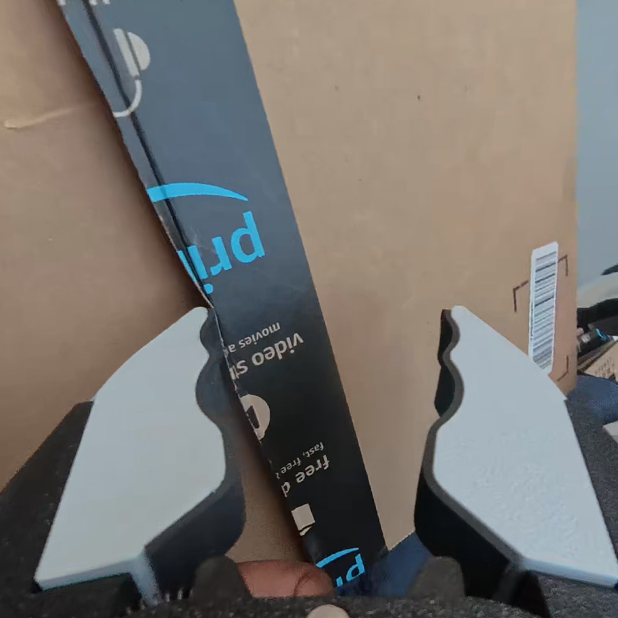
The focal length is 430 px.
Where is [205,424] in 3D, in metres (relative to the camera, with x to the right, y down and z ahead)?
(-0.020, 0.023, 0.083)

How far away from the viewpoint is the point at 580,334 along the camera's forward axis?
76.9 centimetres

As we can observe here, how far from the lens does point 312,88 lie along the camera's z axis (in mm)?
155

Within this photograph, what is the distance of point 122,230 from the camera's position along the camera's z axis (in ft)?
0.453

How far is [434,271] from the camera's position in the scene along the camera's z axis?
0.650ft

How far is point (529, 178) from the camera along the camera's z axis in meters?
0.216

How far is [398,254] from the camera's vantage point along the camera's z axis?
186 mm

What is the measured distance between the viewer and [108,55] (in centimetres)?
12.0

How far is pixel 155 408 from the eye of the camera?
8.8 cm

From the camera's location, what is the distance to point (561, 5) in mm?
200
